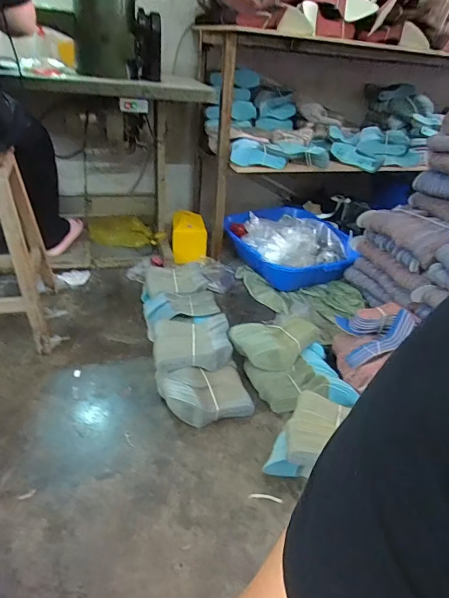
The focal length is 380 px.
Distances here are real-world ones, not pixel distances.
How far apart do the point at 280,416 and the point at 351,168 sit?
116.8 centimetres

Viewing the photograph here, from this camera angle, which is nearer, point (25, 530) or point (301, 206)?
point (25, 530)

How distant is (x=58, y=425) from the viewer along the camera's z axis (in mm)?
1031

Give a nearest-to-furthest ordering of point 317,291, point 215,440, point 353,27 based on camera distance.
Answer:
point 215,440, point 353,27, point 317,291

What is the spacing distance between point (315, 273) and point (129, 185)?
39.21 inches

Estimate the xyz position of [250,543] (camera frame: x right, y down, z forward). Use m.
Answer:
(0.055, 0.521, 0.814)

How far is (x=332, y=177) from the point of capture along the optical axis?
214.3 centimetres

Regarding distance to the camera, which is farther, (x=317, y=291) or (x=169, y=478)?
(x=317, y=291)

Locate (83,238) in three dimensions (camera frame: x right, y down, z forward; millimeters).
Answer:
(-663, -284, 1803)

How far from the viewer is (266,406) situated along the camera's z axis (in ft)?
3.743

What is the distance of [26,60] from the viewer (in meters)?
1.361

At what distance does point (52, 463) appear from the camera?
3.074ft

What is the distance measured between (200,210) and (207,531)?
5.478 ft

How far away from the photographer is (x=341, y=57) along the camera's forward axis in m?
1.538

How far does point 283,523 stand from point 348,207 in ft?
5.217

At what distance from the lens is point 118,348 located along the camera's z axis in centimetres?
130.9

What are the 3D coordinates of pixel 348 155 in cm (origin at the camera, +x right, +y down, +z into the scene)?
(54.0, -62.7, 166.8)

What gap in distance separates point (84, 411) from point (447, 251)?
120.8 centimetres

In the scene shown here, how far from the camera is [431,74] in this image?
1.696m

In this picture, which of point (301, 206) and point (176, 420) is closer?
point (176, 420)

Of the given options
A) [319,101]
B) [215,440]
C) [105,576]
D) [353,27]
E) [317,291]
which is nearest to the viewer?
[105,576]

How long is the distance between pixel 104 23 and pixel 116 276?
36.50 inches

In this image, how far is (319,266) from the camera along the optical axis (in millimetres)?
1578
